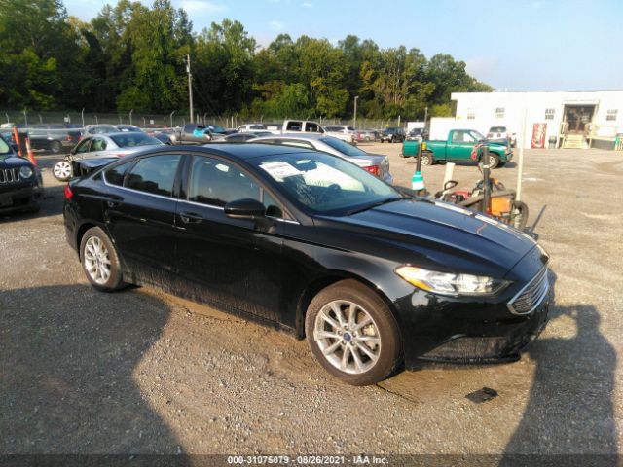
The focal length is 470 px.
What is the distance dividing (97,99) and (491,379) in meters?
71.6

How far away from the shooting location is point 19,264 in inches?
232

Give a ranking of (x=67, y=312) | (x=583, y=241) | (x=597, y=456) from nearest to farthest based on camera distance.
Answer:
1. (x=597, y=456)
2. (x=67, y=312)
3. (x=583, y=241)

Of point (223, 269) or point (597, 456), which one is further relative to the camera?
point (223, 269)

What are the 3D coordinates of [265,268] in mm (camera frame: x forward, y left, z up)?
(3486, 346, -258)

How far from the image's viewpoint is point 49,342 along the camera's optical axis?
384 cm

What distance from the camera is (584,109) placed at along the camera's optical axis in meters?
48.0

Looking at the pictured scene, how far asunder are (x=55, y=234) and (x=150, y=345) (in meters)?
4.62

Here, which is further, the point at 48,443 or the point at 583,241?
the point at 583,241

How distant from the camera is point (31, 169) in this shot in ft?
27.9

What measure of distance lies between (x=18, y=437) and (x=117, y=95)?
71.2 metres

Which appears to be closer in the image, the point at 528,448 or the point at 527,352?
the point at 528,448

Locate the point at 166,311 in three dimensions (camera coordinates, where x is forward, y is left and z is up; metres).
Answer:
(4.43, 1.37, -0.74)

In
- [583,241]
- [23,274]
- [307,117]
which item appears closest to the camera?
[23,274]

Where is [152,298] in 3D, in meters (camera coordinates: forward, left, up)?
(4.76, 1.62, -0.66)

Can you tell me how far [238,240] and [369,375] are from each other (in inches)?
54.4

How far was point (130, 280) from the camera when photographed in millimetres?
4609

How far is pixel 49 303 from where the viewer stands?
15.3 feet

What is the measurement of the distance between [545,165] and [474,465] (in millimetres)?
20553

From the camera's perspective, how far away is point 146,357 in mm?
3609

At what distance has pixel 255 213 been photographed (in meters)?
3.40

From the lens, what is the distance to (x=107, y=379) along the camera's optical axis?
3305mm

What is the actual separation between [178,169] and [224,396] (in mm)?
2032
